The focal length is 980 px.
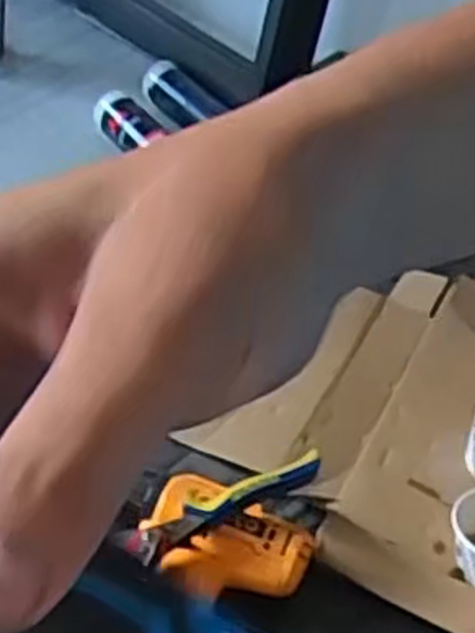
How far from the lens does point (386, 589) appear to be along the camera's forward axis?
722 mm

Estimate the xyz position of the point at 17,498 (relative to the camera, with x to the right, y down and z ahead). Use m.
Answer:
(-0.035, 0.029, 0.151)

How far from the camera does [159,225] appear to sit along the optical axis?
16.6 cm

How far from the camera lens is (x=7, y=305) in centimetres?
17.2

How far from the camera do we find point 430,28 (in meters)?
0.23

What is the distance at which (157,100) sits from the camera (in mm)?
1083

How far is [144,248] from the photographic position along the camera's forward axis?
0.16 metres

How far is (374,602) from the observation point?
712 millimetres

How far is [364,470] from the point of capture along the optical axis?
0.80 meters

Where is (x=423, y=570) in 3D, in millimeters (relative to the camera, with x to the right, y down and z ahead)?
(140, 193, 748)

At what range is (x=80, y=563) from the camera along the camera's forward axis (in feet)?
0.52

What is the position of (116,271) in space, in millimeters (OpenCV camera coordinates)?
(-20, -7, 162)
